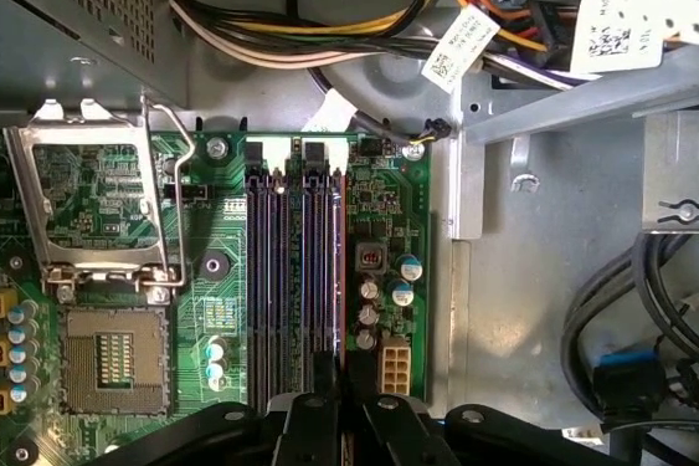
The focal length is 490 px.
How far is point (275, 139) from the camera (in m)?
0.168
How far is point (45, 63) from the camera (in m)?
0.117
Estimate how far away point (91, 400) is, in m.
0.186
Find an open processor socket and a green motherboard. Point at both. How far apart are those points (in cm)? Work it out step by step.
Open processor socket: pixel (108, 357), depth ≈ 18.6 cm
Green motherboard: pixel (91, 240), depth ≈ 18.4 cm
Difference across the image ≈ 4.5 cm
Depth difference = 18.6 - 18.4 = 0.2 cm
Distance = √(difference across the image² + depth difference²) = √(4.5² + 0.2²) = 4.5 cm
